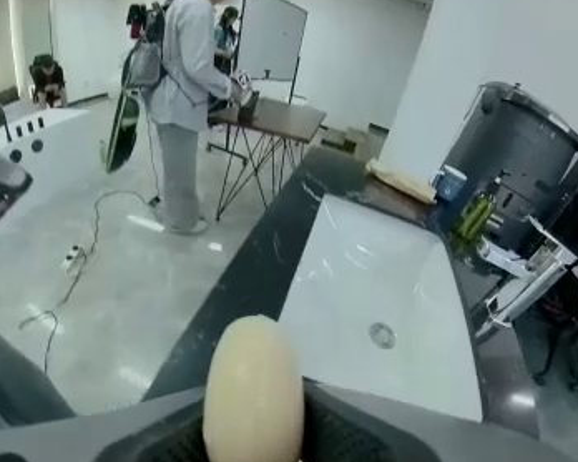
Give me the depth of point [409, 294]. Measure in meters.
0.39 m from the camera.

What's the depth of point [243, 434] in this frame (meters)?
The camera is 0.06 m from point [243, 434].

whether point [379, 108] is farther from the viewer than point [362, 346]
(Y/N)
Y

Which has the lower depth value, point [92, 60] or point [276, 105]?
Point [276, 105], it seems.

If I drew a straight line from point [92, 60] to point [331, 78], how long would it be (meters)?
roughly 4.45 m

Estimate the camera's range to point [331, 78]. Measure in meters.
Roughly 4.02 m from the viewpoint.

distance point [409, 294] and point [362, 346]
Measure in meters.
~0.15 m

